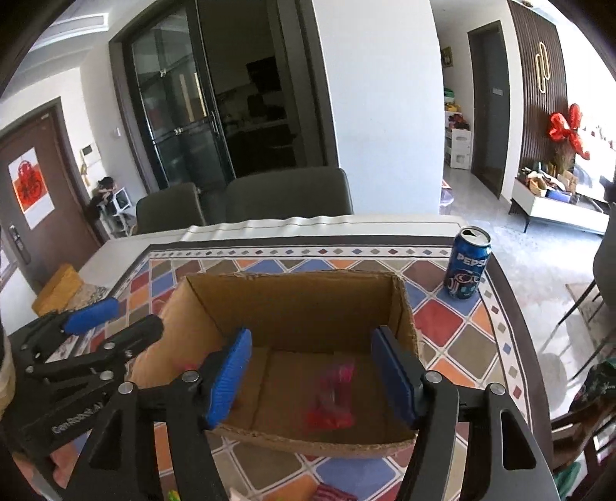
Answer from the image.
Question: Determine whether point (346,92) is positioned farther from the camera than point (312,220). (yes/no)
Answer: Yes.

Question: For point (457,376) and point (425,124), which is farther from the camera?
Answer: point (425,124)

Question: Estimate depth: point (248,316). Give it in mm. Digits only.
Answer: 267

